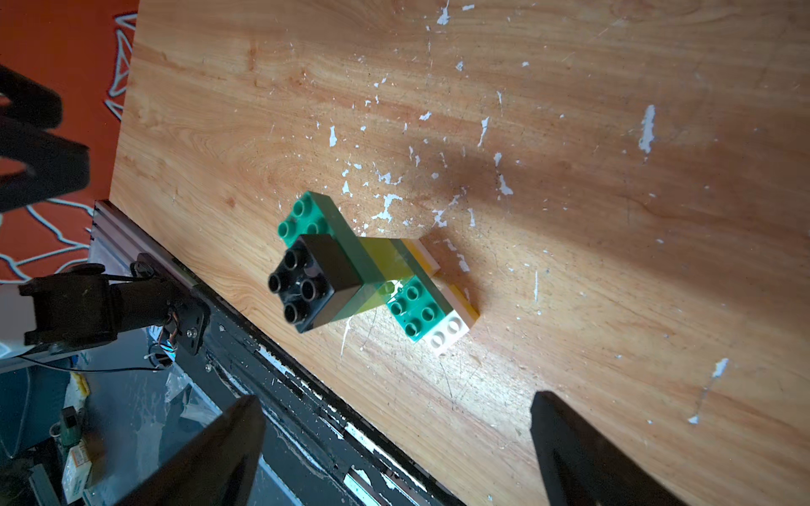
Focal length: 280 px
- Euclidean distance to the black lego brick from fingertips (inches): 2.2
